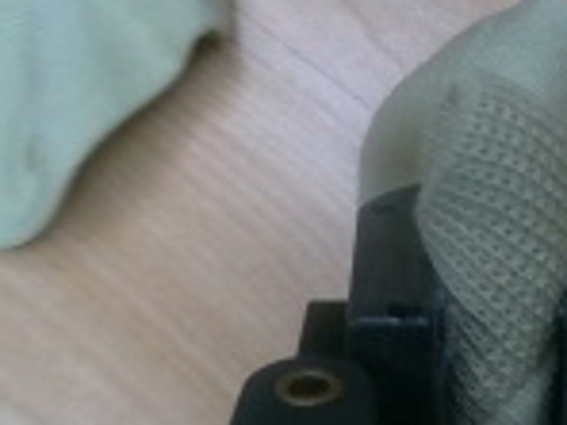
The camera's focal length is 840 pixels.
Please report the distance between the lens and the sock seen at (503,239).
80mm.
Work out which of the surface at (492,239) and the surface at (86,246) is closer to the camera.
The surface at (492,239).
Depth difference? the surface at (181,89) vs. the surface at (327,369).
92mm.
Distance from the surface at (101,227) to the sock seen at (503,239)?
95mm.
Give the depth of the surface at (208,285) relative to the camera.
150mm.
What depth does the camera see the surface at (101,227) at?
158mm.
